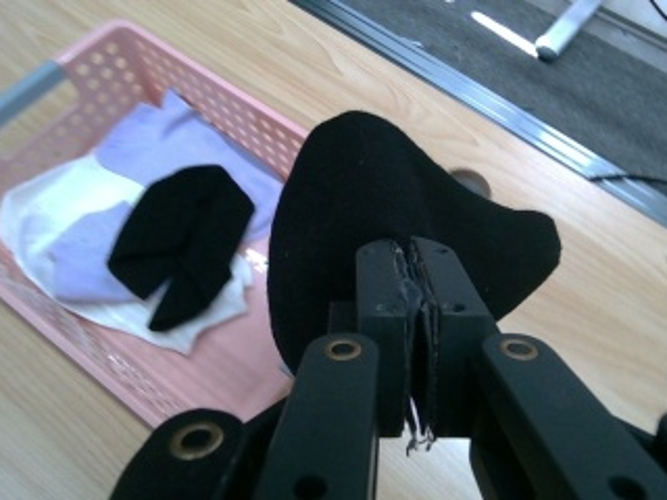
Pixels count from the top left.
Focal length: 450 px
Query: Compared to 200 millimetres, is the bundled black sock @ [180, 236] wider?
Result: No
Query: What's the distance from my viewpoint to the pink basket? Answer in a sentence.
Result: From the look of it, the pink basket is 383 millimetres from the camera.
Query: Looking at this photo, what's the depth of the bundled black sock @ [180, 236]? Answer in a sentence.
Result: The bundled black sock @ [180, 236] sits 351 millimetres from the camera.
